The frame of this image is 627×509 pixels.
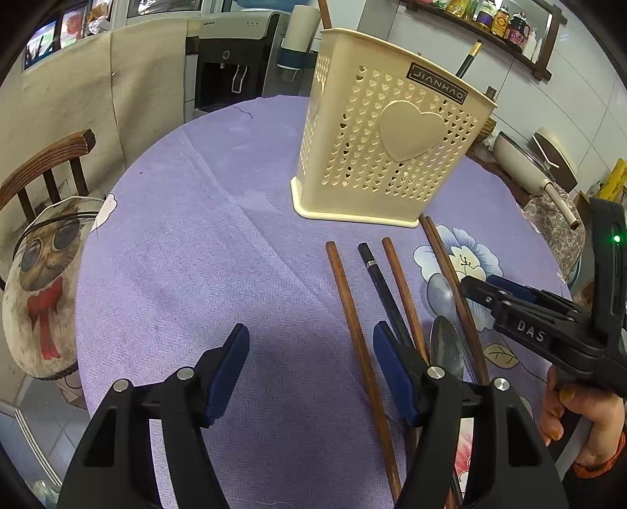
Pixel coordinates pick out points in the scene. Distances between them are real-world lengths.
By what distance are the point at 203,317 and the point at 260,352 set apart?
0.135ft

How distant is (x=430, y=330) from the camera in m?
0.164

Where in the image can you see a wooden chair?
(48,165)

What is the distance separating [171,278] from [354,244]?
0.474ft

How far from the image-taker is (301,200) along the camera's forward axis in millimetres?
203

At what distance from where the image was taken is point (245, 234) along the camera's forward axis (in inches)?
7.06

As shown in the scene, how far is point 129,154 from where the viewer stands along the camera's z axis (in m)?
0.605

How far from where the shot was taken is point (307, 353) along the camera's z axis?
0.445 ft

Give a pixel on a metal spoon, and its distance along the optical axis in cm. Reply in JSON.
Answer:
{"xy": [447, 345], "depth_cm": 14.2}

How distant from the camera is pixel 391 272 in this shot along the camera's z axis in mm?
189

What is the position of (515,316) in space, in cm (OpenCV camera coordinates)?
(12.5, 3.3, 10.6)

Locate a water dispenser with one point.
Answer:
(231, 66)

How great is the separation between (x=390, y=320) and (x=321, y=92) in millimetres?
164

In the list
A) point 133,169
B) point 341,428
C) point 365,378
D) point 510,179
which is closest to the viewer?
point 341,428

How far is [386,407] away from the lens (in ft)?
0.402

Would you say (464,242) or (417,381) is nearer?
(417,381)

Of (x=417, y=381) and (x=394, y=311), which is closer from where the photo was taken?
(x=417, y=381)

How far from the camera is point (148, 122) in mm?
595

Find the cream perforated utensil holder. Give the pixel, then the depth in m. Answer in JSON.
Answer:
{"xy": [387, 152], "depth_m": 0.161}

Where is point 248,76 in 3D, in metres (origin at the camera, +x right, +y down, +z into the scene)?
(-0.207, -0.599, 0.576)

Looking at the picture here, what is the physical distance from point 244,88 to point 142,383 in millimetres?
839
